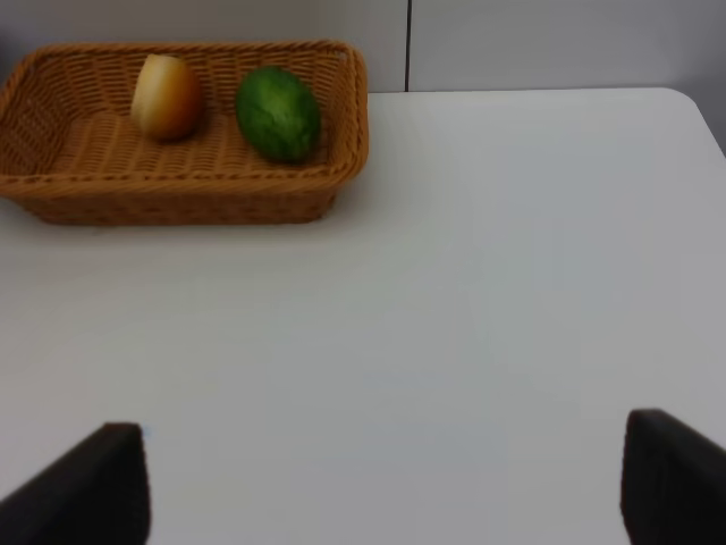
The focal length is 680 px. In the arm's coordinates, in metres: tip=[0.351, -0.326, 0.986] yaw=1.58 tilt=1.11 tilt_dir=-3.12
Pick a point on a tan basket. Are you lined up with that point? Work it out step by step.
Tan basket: pixel (170, 198)
Where the gripper would land if lowered vertically: below the image
Gap right in the image ≈ -0.151 m
Gap up in the image ≈ 0.321 m
Image right, in the arm's axes = (cos(yaw), sin(yaw)) = (cos(1.58), sin(1.58)) = (-0.009, 1.000)
Image up, in the arm's axes = (-sin(yaw), cos(yaw)) = (-1.000, -0.009)
Move = gap right × image right + gap up × image up = -0.151 × (-0.009, 1.000) + 0.321 × (-1.000, -0.009) = (-0.320, -0.154) m
New position = tip + move = (0.351, -0.326) + (-0.320, -0.154) = (0.031, -0.480) m
Distance to move = √((-0.320)² + (-0.154)²) = 0.355 m
Lined up (within 0.02 m)? 0.355 ≥ 0.02, so no
